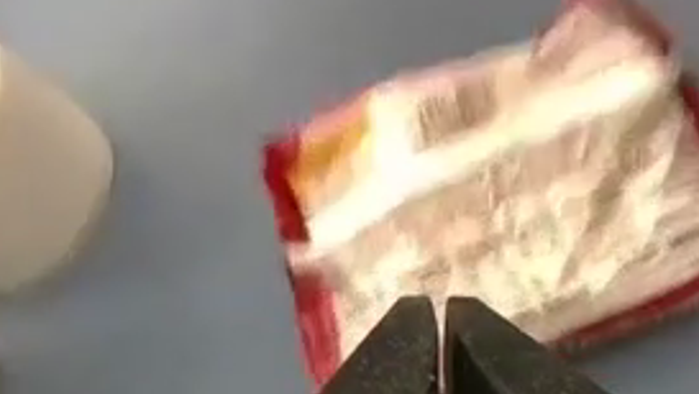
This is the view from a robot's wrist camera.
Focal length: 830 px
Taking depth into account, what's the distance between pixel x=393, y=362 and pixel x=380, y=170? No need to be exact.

17 centimetres.

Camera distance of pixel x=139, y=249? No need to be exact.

35 centimetres.

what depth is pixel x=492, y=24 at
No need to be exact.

33 centimetres.

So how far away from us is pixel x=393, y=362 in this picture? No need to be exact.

8 centimetres.

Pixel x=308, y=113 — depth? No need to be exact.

35 centimetres.

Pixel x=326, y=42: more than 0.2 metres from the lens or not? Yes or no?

Yes.

